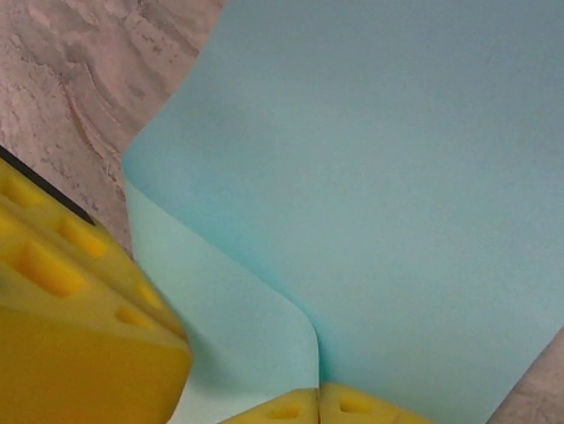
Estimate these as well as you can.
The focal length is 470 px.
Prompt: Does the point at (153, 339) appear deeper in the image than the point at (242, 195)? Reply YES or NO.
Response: NO

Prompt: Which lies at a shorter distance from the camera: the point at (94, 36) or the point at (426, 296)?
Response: point at (426, 296)

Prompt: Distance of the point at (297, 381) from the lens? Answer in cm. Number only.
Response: 9.3

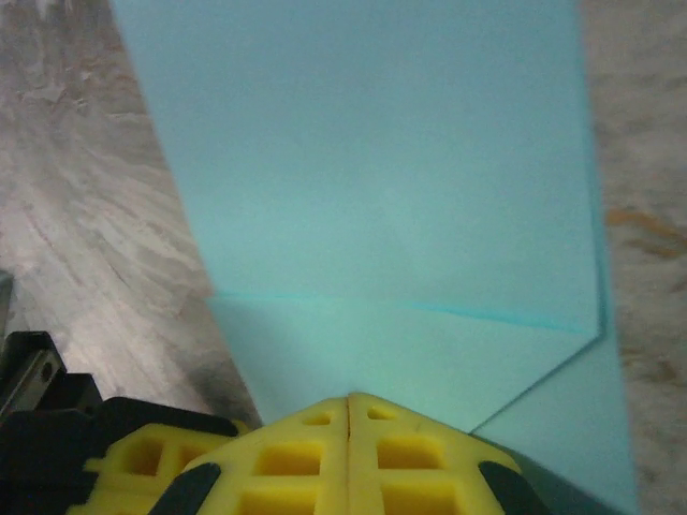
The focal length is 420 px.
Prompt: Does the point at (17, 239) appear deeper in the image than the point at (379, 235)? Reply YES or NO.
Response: YES

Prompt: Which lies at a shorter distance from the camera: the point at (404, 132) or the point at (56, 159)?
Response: point at (404, 132)

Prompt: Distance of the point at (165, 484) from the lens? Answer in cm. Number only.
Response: 10.6

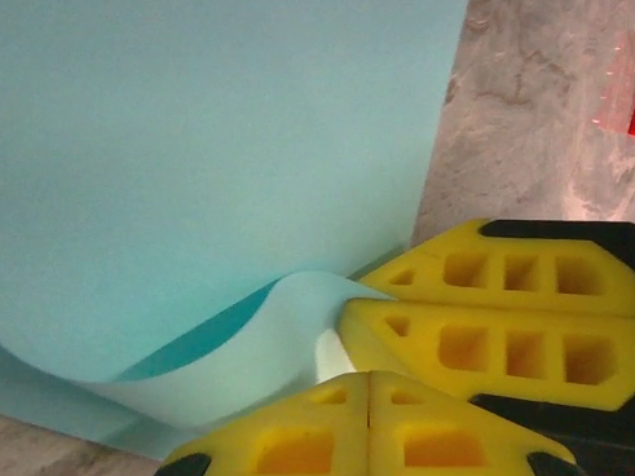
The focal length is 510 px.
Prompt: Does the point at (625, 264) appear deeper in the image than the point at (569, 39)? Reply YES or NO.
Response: NO

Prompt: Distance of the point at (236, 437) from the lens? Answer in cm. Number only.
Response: 7.0

